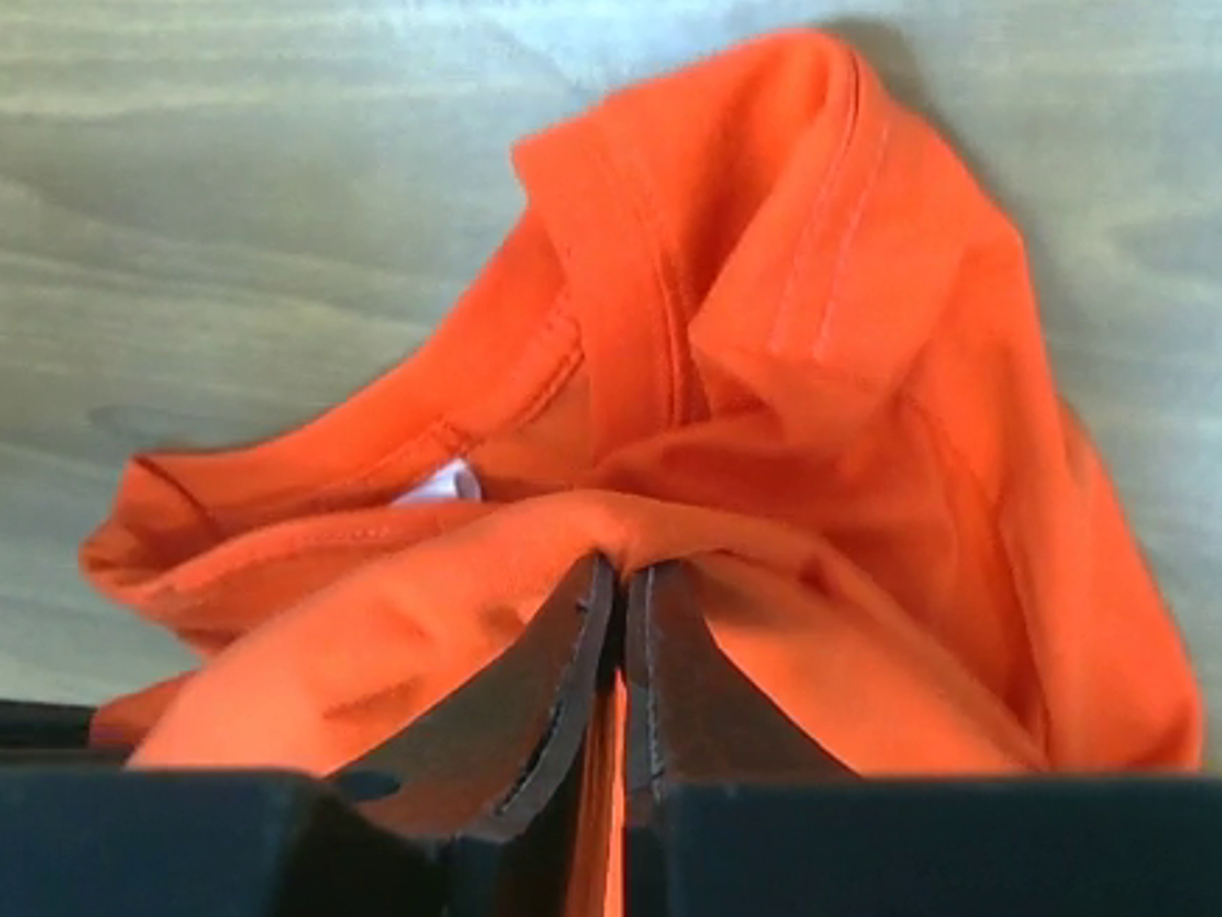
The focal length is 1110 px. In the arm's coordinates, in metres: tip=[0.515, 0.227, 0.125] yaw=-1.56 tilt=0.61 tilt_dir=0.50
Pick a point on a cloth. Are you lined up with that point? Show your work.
Cloth: pixel (829, 314)
Where the gripper would land if lowered straight down: (752, 415)
Offset right in the image ≈ 0.015 m
Offset up in the image ≈ 0.021 m
Image right, in the arm's axes = (cos(yaw), sin(yaw)) = (cos(-1.56), sin(-1.56)) = (0.011, -1.000)
Image up, in the arm's axes = (-sin(yaw), cos(yaw)) = (1.000, 0.011)
Move = offset right · image right + offset up · image up = 0.015 · (0.011, -1.000) + 0.021 · (1.000, 0.011) = (0.021, -0.015) m
New position = tip + move = (0.515, 0.227) + (0.021, -0.015) = (0.536, 0.212) m
Distance to move = √(0.021² + (-0.015)²) = 0.026 m
Lined up (within 0.02 m)? 0.026 ≥ 0.02, so no
